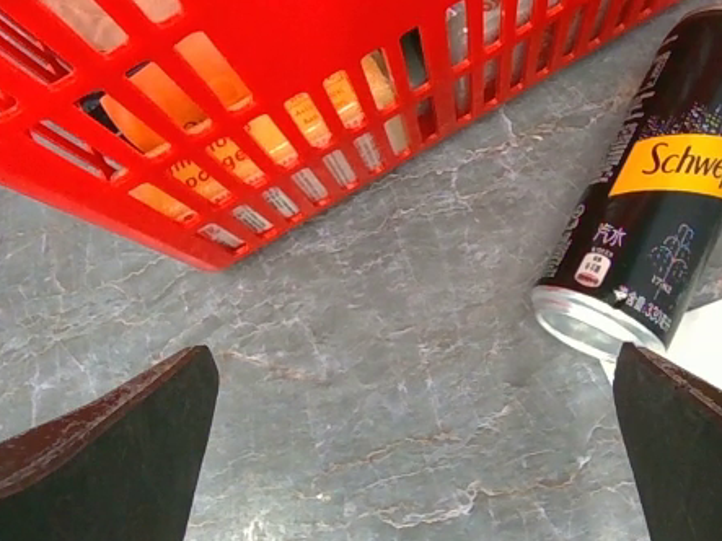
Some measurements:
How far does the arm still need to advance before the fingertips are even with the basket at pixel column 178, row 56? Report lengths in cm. roughly 8.3 cm
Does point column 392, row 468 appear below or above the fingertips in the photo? below
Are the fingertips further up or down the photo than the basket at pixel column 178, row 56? down
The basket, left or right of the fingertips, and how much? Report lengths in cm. left: 6.2 cm
